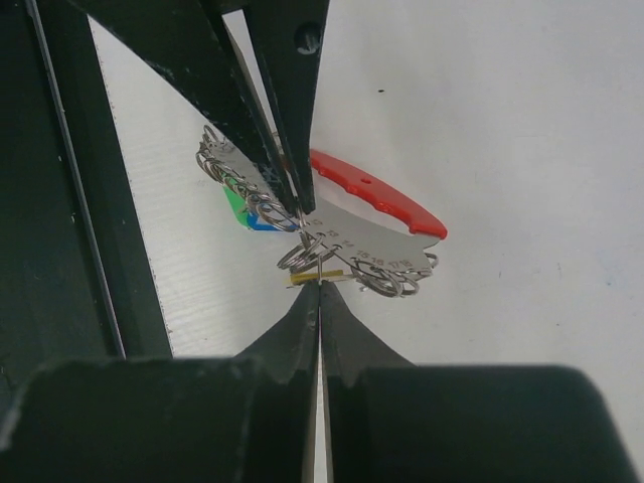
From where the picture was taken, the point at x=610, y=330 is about 27.0 centimetres away.
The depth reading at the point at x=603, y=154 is 27.6 centimetres.
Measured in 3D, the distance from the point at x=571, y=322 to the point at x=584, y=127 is 13.8 centimetres.
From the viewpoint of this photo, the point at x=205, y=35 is 9.0 centimetres away.
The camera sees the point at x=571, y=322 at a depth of 26.9 centimetres.
